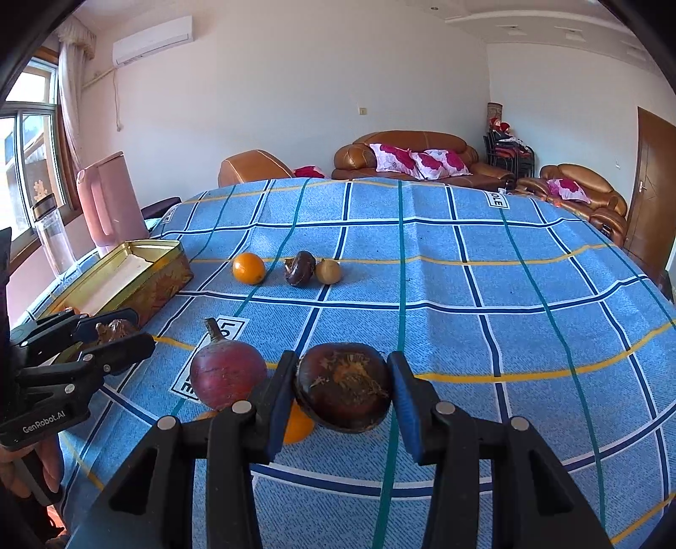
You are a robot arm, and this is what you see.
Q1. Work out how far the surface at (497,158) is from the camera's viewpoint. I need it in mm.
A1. I'd estimate 2880 millimetres.

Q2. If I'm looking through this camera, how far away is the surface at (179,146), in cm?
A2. Around 180 centimetres.

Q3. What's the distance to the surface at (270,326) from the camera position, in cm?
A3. Somewhere near 23 centimetres.

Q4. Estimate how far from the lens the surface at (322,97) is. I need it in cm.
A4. Close to 214 centimetres.

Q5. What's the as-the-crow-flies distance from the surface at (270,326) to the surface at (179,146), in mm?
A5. That's roughly 2541 millimetres.

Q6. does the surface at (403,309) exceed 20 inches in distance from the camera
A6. No.

